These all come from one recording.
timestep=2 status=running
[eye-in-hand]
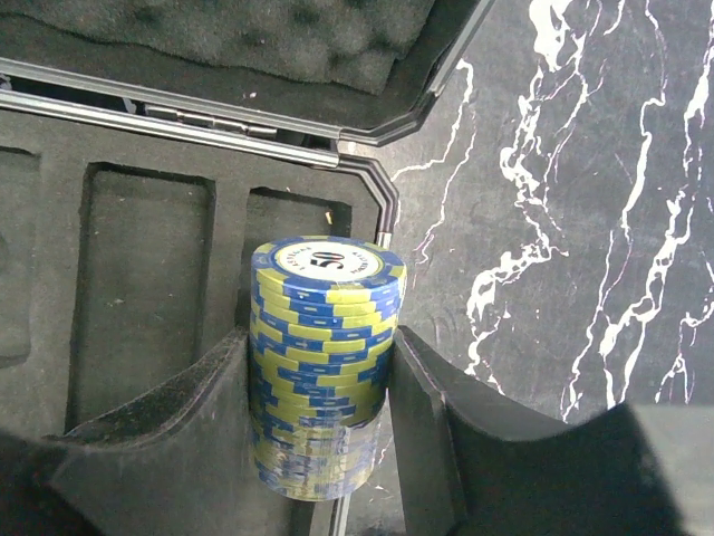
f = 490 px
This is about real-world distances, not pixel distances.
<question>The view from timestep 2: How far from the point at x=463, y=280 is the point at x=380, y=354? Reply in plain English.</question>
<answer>5.9 inches</answer>
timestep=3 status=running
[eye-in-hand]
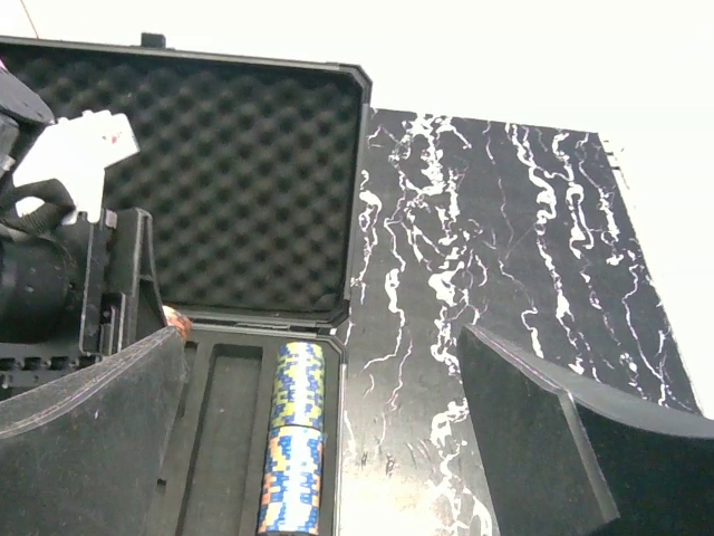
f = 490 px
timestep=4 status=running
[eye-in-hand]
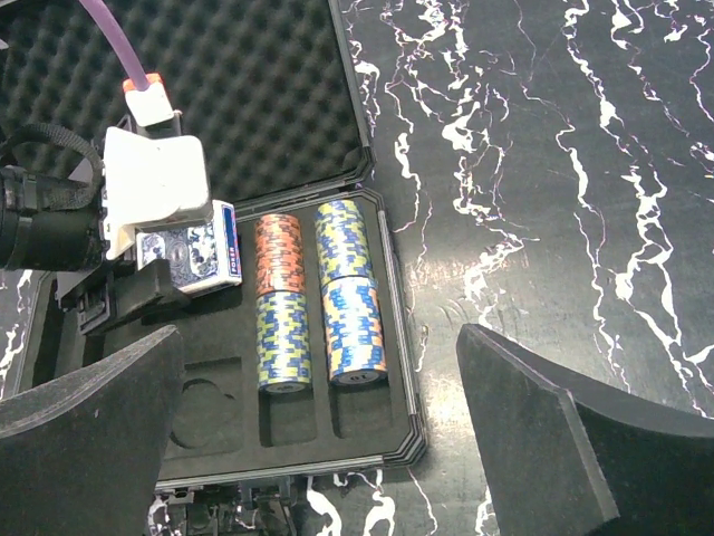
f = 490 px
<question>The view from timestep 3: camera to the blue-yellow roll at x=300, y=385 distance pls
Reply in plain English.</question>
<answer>Roughly 14.1 inches from the viewpoint.</answer>
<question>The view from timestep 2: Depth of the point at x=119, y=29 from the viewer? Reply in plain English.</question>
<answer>5.6 inches.</answer>
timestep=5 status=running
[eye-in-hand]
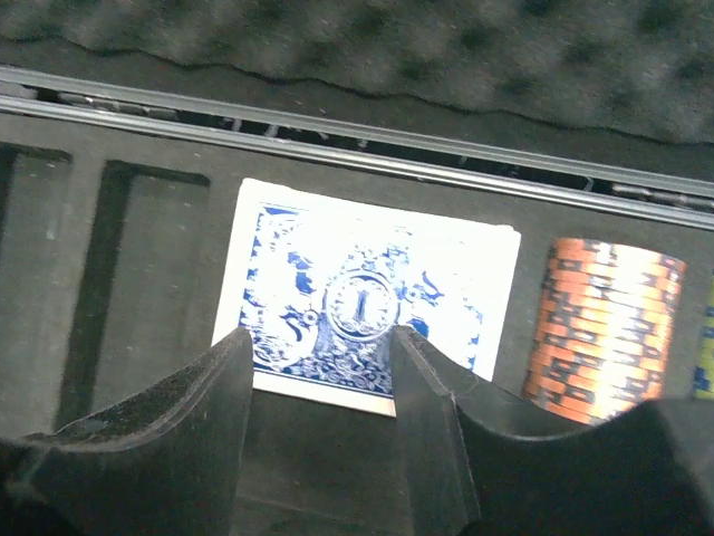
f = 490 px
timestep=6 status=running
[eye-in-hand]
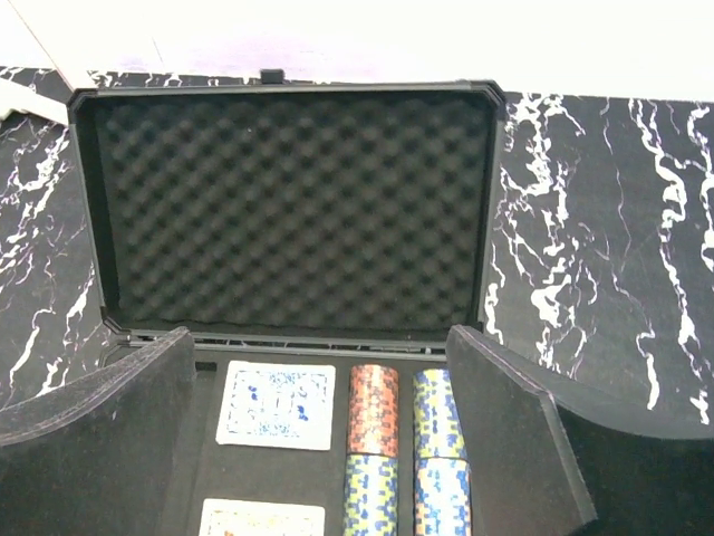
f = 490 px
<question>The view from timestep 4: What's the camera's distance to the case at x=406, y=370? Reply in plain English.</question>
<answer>Its depth is about 12.7 inches.</answer>
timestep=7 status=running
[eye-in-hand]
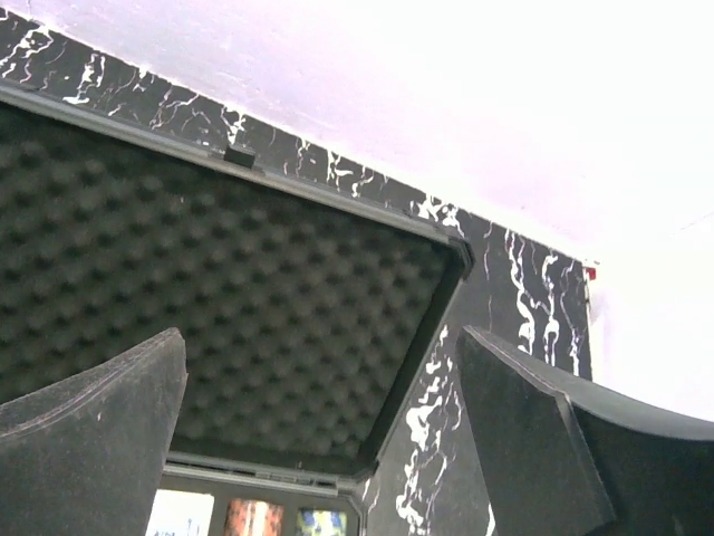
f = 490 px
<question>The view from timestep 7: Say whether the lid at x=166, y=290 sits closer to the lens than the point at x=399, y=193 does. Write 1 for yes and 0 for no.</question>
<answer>1</answer>
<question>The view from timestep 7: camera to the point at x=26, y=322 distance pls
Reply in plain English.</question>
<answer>The depth is 11.5 inches.</answer>
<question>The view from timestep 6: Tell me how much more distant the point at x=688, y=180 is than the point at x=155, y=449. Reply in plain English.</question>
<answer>17.2 inches, approximately.</answer>
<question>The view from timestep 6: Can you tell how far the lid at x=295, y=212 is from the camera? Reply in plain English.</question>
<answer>About 15.8 inches from the camera.</answer>
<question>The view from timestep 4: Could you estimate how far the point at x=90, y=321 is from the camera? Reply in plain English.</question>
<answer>Close to 12.2 inches.</answer>
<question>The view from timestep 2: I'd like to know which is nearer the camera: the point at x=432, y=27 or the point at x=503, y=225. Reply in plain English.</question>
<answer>Going with the point at x=432, y=27.</answer>
